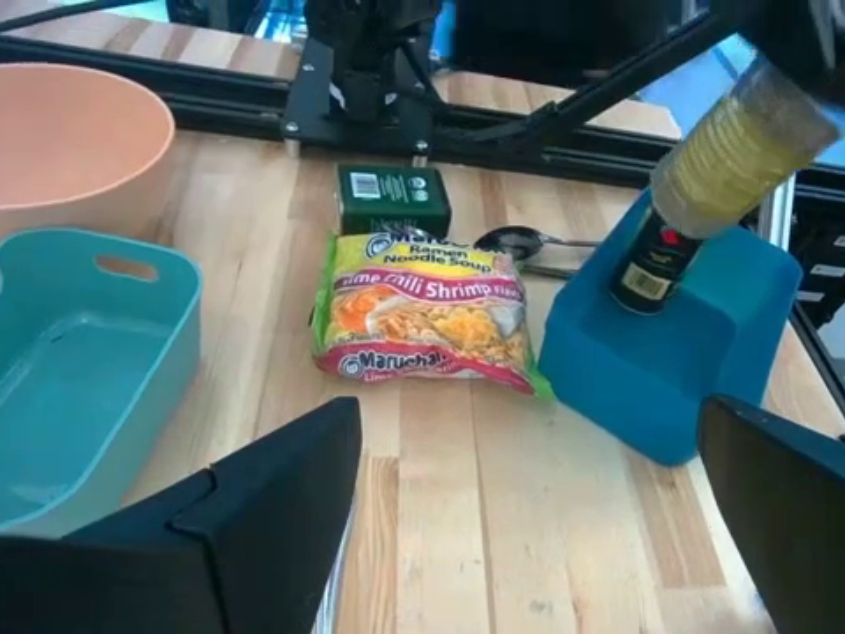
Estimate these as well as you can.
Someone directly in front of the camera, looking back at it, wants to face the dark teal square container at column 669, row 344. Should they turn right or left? left
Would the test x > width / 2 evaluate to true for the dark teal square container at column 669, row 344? yes
